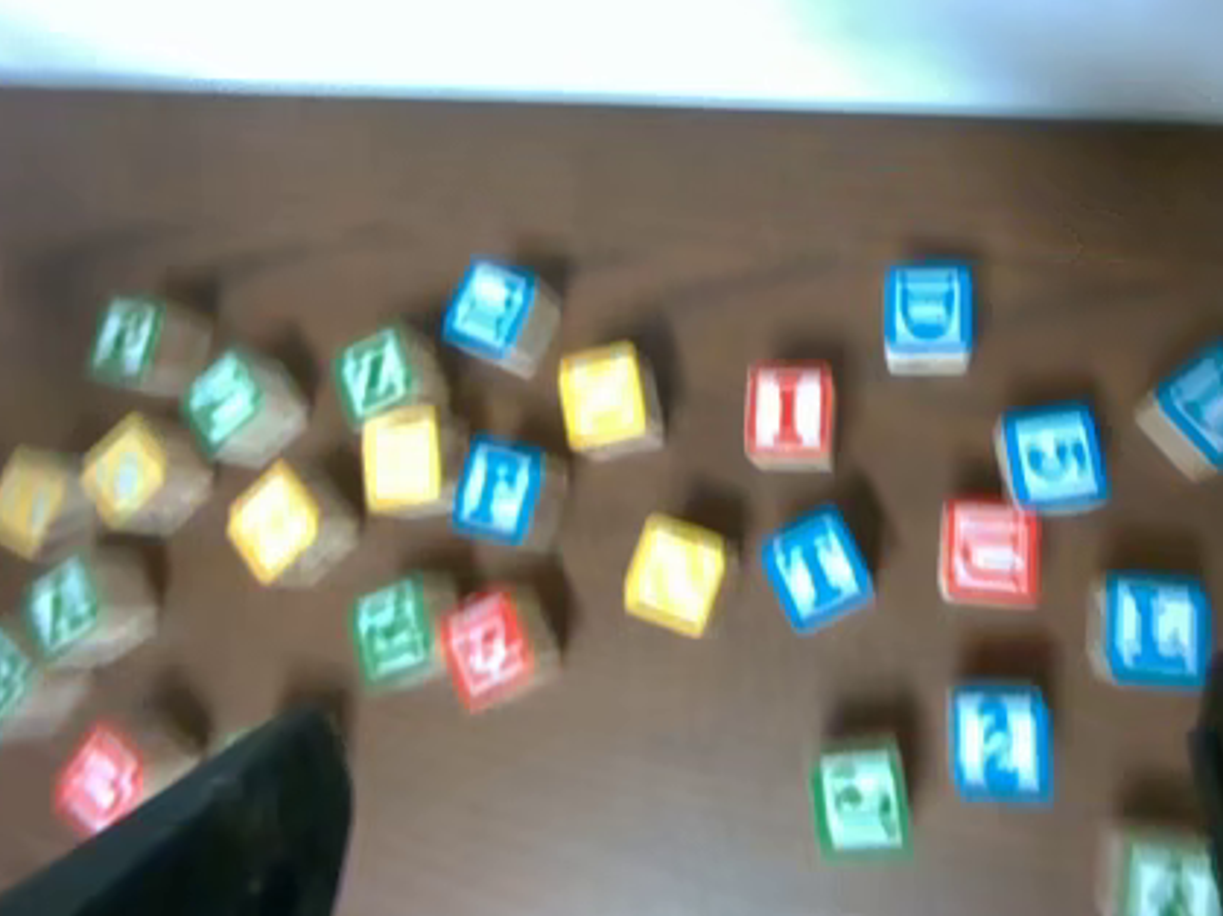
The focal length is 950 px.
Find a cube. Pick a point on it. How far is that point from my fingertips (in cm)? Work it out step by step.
Where the fingertips would meet: at (739, 760), depth ≈ 9.5 cm
Cube: at (999, 710), depth ≈ 30.6 cm
Forward = object depth − fingertip depth = 30.6 − 9.5 = 21.1 cm
Right of the fingertips ≈ 8.4 cm
Down from the fingertips ≈ 6.2 cm
Distance = √(forward² + right² + down²) = √(21.1² + 8.4² + 6.2²) = 23.5 cm
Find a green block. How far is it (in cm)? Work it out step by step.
Location: (862, 824)
Opposite edges: (855, 746), (866, 859)
Size in pixels = √((866 − 855)² + (859 − 746)²) = 114 px
Physical size ≈ 3.5 cm
Distance from the camera = focal length × physical size ÷ size in pixels = 950 × 3.5 ÷ 114 = 29.2 cm
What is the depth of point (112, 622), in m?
0.371
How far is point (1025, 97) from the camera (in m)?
0.367
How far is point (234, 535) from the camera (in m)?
0.366
